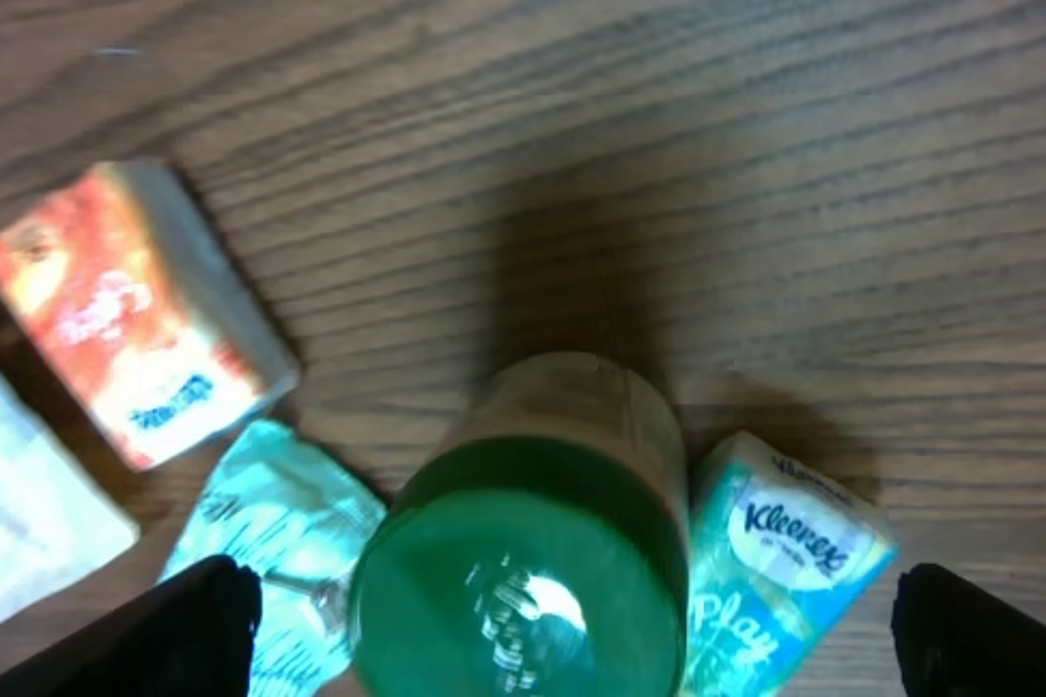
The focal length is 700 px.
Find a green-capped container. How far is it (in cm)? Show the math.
Pixel: (517, 616)
Endpoints: (371, 542), (685, 542)
Size in the image = 685 − 371 = 314 px
Physical size ≈ 6.0 cm
Depth = focal length × physical size ÷ size in the image = 700 × 6.0 ÷ 314 = 13.4 cm
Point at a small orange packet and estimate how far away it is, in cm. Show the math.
Pixel: (110, 276)
Endpoints: (58, 191), (214, 431)
Size in the image = √((214 − 58)² + (431 − 191)²) = 286 px
Physical size ≈ 7.4 cm
Depth = focal length × physical size ÷ size in the image = 700 × 7.4 ÷ 286 = 18.1 cm
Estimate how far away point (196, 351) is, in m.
0.182
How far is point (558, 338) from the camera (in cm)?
20.2
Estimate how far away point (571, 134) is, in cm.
18.6
